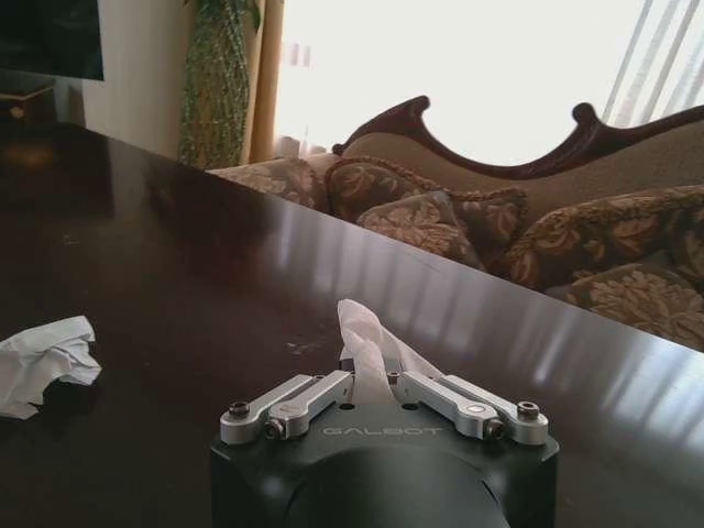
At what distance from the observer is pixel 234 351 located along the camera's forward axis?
0.848 feet

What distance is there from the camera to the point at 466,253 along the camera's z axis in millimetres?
1242

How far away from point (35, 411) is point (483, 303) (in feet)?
1.028

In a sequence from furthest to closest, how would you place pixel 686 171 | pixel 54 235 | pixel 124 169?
pixel 686 171
pixel 124 169
pixel 54 235

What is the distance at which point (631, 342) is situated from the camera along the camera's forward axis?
34.8cm

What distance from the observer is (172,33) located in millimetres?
2467

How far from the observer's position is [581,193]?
1.348m

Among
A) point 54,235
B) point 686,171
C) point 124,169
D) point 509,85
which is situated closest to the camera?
point 54,235

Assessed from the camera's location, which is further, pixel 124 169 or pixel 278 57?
pixel 278 57

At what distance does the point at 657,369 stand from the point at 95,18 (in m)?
2.378

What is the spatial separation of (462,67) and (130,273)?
206.5 centimetres

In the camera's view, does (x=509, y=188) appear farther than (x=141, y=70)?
No

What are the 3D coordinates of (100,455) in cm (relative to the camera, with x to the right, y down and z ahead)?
(-10.6, 8.2, 18.2)

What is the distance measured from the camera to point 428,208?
135.2 centimetres

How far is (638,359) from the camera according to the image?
0.327 m

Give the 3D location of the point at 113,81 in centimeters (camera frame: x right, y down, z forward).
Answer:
(-125.9, -99.4, 229.8)

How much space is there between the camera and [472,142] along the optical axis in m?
2.097

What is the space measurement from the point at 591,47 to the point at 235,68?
58.89 inches

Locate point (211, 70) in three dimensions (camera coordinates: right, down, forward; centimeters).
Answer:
(-59.1, -85.2, 186.3)

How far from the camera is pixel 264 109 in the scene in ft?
8.317

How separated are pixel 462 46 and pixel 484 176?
86.5 cm

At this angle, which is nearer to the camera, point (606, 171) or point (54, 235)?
point (54, 235)

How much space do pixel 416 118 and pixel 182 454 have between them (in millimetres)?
1621
